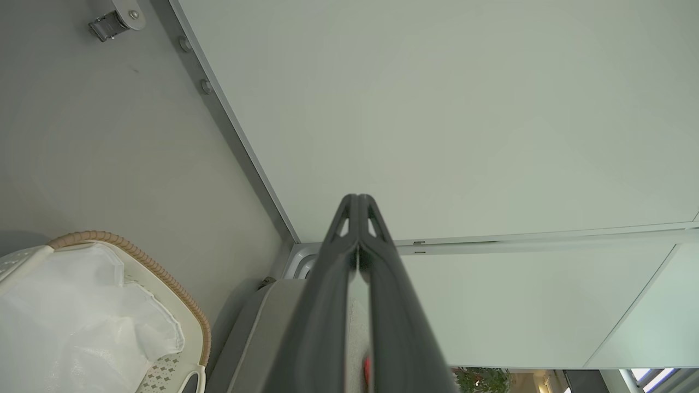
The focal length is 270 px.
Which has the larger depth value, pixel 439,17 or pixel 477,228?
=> Pixel 477,228.
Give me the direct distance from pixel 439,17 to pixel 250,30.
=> 36 cm.
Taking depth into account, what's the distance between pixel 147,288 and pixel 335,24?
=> 54 cm.
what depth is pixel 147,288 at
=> 37 cm.
